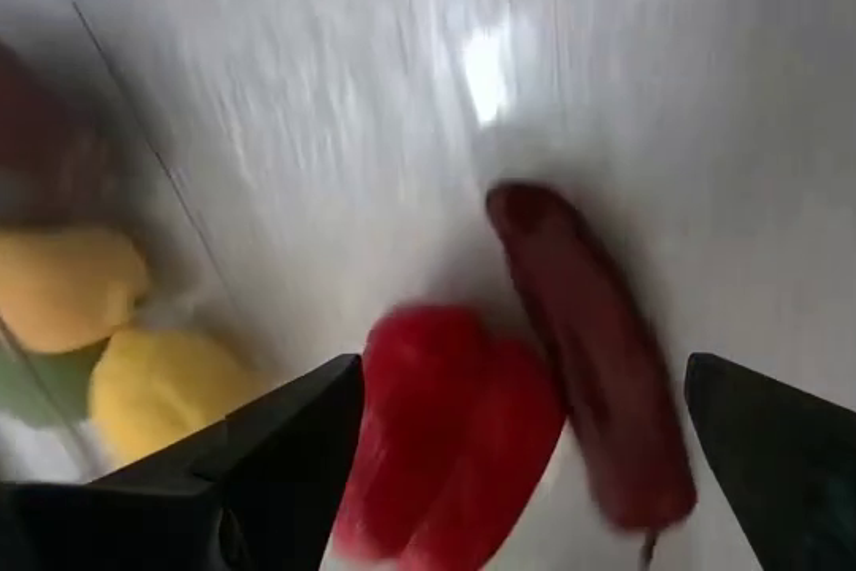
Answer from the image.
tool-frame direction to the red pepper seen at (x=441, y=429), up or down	Down
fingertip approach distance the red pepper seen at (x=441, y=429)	1.8 cm
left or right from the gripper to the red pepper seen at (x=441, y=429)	Left
